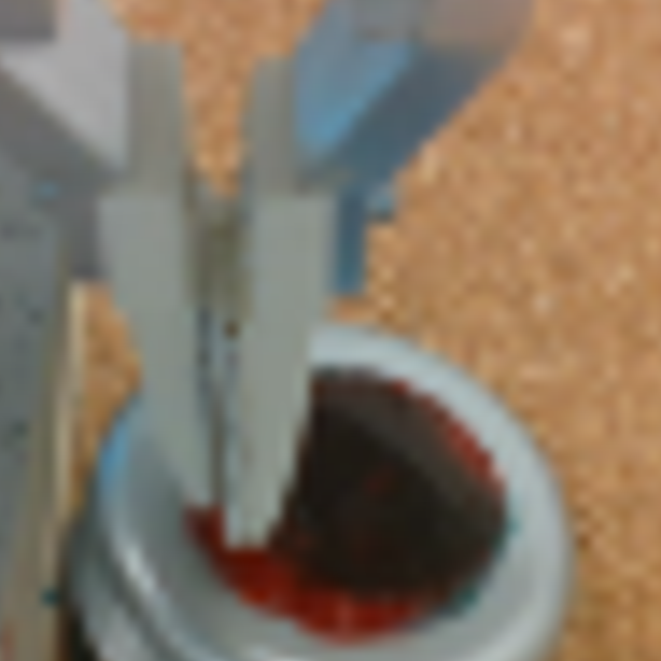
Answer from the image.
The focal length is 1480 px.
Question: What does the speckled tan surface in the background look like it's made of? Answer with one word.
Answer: Cork

Question: depth of the point at pixel (x=386, y=541)
Roughly is fine.
Answer: 8 inches

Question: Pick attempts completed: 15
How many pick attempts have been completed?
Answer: 15 pick attempts have been completed.

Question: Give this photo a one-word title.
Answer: Gripper

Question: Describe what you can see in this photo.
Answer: A gripper with two pale grey fingers reaches down from the top of a blurry close-up. The fingertips are at a round, light grey object with a raised rim, which has a dark area and some red inside it. Behind it is a speckled tan surface, and a grey object runs along the left edge.

